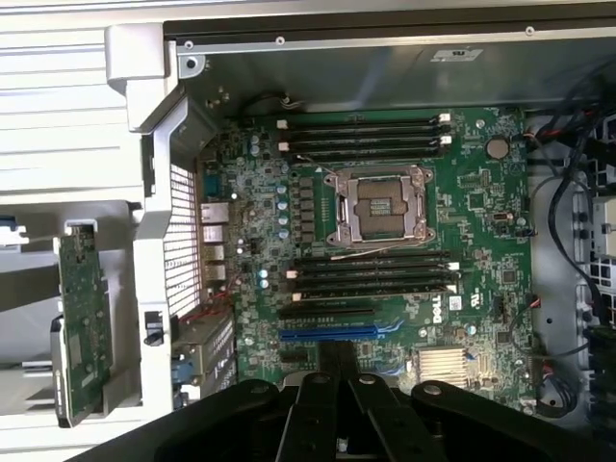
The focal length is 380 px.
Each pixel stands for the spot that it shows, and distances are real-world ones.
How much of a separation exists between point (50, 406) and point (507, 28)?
471 millimetres

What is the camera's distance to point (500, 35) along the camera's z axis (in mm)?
214

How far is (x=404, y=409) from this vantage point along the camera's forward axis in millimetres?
95

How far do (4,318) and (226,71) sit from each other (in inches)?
13.25

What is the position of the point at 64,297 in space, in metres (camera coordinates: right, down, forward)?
(-0.191, 0.049, 0.295)

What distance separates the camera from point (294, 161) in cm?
35.3

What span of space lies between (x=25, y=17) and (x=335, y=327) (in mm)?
430

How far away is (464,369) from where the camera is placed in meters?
0.357

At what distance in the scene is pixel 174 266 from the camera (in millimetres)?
261

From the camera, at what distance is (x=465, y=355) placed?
0.358 m

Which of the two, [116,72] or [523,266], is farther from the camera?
[523,266]

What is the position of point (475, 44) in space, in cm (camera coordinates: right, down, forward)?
(10.0, -11.3, 22.4)

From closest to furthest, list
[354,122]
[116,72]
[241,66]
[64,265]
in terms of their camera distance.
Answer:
[116,72]
[241,66]
[64,265]
[354,122]

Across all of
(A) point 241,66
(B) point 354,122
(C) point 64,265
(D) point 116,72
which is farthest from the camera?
(B) point 354,122

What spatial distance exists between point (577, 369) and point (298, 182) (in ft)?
1.057

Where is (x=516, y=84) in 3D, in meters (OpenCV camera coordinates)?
(0.167, -0.121, 0.303)

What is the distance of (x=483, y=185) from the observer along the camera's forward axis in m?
0.357

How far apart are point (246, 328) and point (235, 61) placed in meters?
0.235

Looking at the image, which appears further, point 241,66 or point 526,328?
point 526,328

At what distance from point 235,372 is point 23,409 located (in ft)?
0.726

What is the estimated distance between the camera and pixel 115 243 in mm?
369

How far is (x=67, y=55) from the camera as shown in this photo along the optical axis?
37.5 cm
